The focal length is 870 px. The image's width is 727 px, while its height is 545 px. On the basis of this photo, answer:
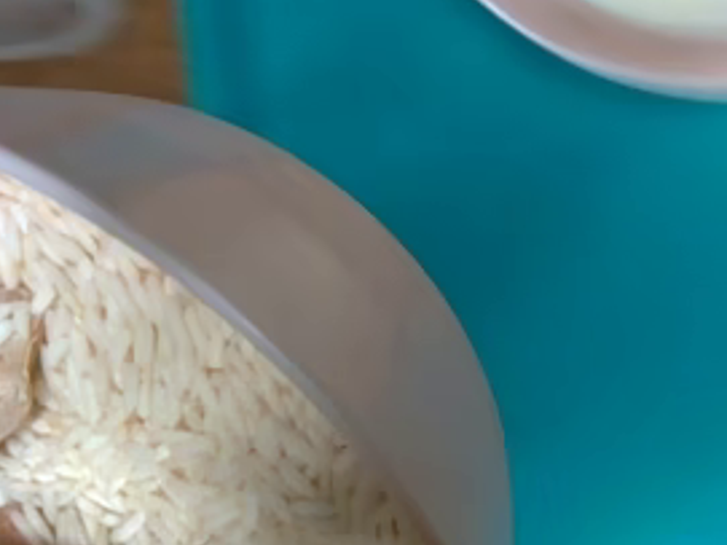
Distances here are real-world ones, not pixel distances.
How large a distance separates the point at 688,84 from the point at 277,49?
0.383ft

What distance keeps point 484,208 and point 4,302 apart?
151 millimetres

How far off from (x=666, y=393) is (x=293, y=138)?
131 mm

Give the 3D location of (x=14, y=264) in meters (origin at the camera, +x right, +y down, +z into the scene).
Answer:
(-0.044, -0.001, 0.122)

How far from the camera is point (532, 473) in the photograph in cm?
25.8

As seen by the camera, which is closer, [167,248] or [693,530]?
[167,248]

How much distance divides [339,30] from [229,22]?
1.20 inches

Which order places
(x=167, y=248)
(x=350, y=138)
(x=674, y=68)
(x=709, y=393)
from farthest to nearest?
(x=350, y=138) → (x=709, y=393) → (x=674, y=68) → (x=167, y=248)

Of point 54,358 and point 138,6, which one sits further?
point 138,6

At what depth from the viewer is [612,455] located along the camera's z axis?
0.816 ft

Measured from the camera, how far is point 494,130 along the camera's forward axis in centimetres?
24.3

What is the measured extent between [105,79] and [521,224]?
133 mm

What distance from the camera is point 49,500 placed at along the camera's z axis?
0.412ft

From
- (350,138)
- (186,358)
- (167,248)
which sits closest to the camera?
(167,248)

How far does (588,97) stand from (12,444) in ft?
0.548

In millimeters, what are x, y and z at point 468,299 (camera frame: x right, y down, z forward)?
(31, 8, 254)

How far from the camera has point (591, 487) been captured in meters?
0.253

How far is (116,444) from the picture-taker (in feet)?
0.394

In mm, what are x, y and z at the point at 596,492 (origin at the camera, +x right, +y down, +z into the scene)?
(70, 66, 253)

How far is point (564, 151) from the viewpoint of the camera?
0.237 metres

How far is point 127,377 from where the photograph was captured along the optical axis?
0.118m

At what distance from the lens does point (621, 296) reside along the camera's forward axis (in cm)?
23.9

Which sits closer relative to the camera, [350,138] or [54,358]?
[54,358]
